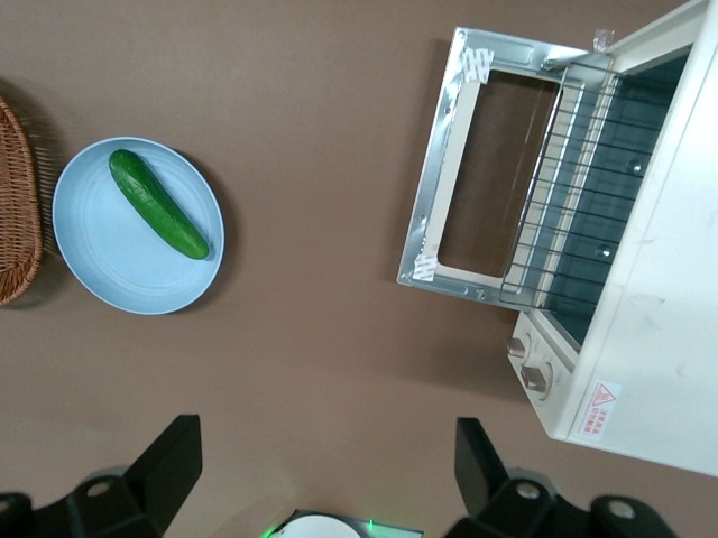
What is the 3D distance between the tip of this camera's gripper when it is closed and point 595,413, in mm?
302

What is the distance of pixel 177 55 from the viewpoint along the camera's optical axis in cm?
51.4

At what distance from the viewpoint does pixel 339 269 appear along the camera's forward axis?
0.566 metres

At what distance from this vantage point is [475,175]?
0.528m

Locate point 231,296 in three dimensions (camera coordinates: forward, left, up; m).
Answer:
(0.585, 0.179, -0.036)

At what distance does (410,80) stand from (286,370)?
0.412 meters

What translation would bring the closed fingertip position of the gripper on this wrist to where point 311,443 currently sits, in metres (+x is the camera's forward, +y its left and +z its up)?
(0.478, 0.068, -0.202)

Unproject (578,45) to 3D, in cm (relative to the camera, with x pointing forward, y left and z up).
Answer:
(48.6, -24.3, 25.5)

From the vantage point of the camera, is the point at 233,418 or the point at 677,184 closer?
the point at 677,184

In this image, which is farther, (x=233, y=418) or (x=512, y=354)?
(x=233, y=418)

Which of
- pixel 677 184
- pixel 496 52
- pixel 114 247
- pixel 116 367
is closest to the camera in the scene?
pixel 677 184

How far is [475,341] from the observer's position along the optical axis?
0.579 meters

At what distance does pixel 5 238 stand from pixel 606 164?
2.479 feet

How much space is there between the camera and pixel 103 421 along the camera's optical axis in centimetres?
64.9

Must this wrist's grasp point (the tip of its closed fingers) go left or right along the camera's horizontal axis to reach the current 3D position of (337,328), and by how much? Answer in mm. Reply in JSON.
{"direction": "left", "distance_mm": 27}

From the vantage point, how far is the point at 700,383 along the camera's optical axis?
0.351 meters

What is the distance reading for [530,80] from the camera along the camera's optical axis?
49.8 centimetres

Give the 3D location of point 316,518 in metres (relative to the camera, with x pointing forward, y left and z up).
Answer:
(0.650, 0.071, -0.377)

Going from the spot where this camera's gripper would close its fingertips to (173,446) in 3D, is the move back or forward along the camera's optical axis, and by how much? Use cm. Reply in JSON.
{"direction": "back", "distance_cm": 3.9}

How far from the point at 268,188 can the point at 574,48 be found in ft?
1.234

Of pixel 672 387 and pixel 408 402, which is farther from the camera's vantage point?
pixel 408 402

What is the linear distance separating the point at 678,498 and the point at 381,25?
749 millimetres

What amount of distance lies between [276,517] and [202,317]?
33.9 cm

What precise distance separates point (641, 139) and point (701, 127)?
0.566 feet

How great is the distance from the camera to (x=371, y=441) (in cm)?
62.5

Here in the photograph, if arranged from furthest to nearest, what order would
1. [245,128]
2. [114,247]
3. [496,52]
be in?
[114,247] → [245,128] → [496,52]

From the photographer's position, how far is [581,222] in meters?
0.489
